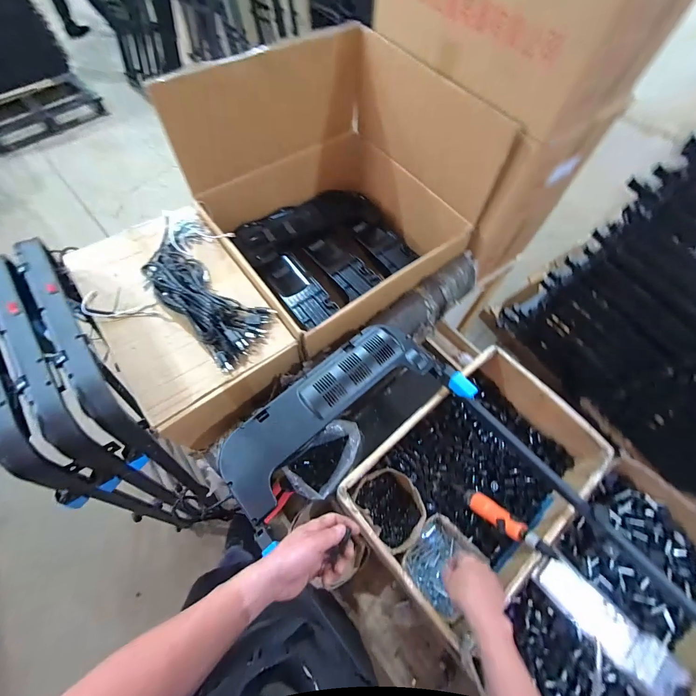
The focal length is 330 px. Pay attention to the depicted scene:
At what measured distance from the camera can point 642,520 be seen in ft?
2.465

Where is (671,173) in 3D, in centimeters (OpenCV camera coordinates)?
(92.3, -49.8, 93.5)

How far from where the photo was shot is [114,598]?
124.0 cm

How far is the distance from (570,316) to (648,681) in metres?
1.251

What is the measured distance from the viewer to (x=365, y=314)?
82.0 centimetres

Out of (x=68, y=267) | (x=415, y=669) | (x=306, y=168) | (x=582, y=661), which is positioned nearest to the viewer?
(x=582, y=661)

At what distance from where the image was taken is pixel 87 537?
1.280 meters

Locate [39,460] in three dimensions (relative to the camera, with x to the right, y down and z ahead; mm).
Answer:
(-504, 184, 536)

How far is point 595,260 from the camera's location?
1301 mm

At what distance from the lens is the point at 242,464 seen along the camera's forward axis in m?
0.630

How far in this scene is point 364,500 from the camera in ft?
2.514

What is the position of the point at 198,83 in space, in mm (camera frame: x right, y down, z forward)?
(-351, -620, 767)

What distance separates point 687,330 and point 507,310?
707 millimetres

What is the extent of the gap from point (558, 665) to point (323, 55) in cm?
148.1

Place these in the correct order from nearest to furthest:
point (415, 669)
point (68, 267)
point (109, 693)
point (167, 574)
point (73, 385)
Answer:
1. point (109, 693)
2. point (73, 385)
3. point (415, 669)
4. point (68, 267)
5. point (167, 574)

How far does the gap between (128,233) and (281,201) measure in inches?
17.50

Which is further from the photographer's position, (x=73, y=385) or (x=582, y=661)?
(x=582, y=661)

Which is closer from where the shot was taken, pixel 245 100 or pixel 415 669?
pixel 415 669

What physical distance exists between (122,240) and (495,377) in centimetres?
102.7

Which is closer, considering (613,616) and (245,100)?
(613,616)

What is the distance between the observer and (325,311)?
95.0cm

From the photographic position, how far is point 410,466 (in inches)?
32.70

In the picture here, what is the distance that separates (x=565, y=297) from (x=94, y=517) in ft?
7.187
